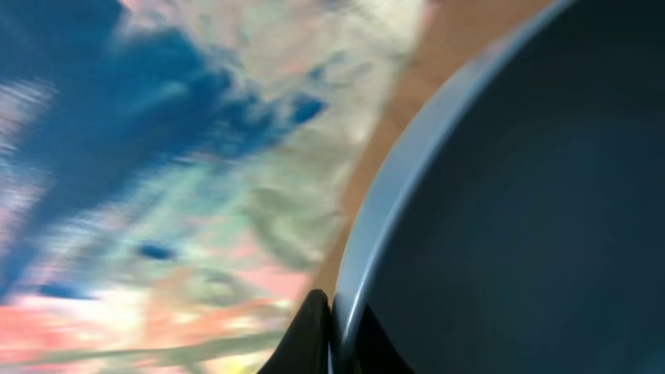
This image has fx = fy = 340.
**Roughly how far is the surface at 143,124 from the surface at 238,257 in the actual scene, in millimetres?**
Roughly 300 millimetres in a straight line.

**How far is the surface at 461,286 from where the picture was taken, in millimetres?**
Roughly 143 millimetres from the viewpoint.

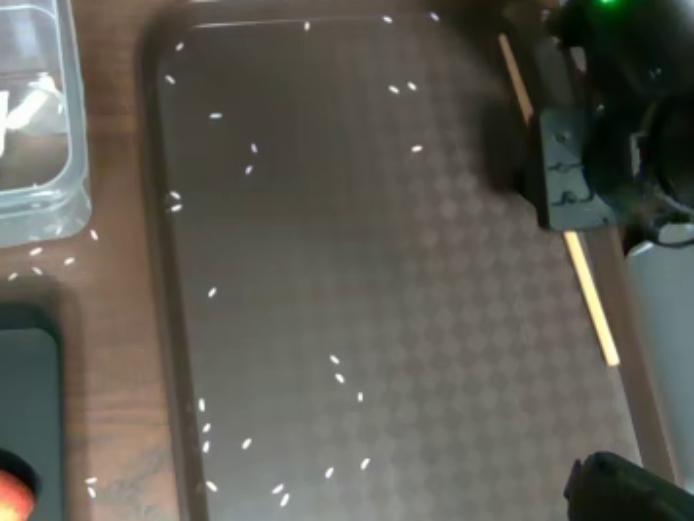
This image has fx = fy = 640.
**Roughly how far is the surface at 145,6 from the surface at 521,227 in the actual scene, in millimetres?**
Roughly 294 millimetres in a straight line.

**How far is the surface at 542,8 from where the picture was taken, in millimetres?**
Roughly 485 millimetres from the viewpoint.

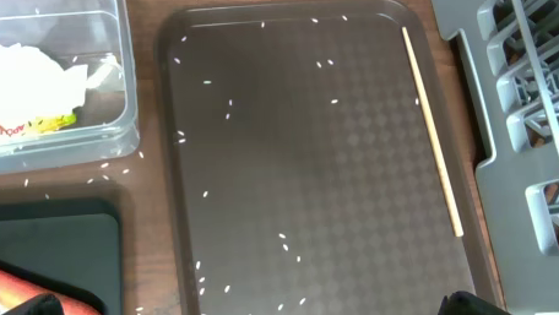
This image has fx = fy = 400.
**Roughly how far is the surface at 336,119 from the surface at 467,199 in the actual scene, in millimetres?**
Roughly 160 millimetres in a straight line.

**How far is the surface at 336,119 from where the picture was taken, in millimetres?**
Roughly 427 millimetres from the viewpoint.

